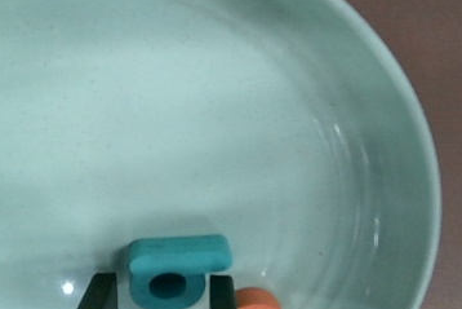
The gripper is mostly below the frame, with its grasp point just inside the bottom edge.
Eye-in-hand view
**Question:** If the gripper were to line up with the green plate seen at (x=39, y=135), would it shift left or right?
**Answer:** left

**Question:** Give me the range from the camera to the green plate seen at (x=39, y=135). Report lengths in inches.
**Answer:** 5.4

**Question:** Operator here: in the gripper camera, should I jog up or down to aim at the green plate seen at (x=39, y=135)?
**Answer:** up

